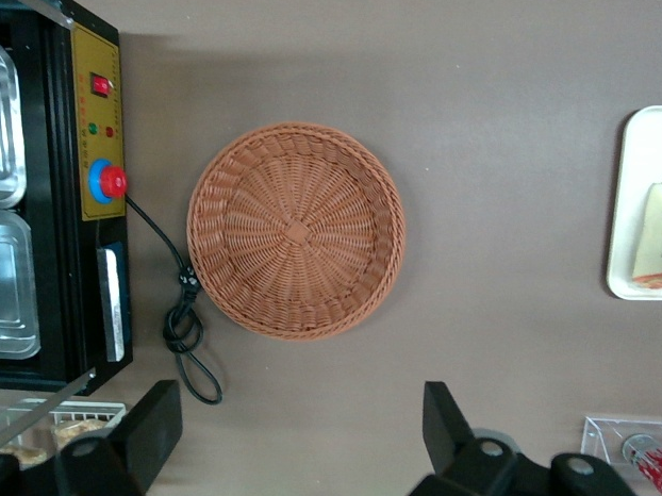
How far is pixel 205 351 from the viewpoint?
645 mm

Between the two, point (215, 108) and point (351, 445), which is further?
point (351, 445)

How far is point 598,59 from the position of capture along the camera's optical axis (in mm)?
544

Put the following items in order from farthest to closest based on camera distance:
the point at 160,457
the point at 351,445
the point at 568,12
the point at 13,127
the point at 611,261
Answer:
1. the point at 351,445
2. the point at 611,261
3. the point at 568,12
4. the point at 13,127
5. the point at 160,457

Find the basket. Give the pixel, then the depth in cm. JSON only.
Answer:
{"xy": [296, 230], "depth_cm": 59.0}

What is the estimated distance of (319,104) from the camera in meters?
0.577

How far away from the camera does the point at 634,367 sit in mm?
605

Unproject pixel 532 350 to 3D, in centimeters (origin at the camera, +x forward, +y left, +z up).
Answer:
(61.1, -30.3, -15.5)

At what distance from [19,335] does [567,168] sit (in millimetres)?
770

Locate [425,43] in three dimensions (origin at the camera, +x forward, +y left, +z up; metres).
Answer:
(0.556, -0.127, 0.275)

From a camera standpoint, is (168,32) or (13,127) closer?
(13,127)

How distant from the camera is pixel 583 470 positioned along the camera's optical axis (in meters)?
0.091

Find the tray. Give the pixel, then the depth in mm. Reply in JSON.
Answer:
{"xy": [630, 198], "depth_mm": 566}

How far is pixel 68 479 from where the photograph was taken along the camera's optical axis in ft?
0.307

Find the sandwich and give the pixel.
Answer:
(658,234)

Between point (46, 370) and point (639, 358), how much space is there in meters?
0.817

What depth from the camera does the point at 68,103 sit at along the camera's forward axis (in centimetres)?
47.1

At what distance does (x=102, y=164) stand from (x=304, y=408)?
1.496ft

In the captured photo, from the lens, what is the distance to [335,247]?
591mm

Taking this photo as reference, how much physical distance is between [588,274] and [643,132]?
0.203 metres
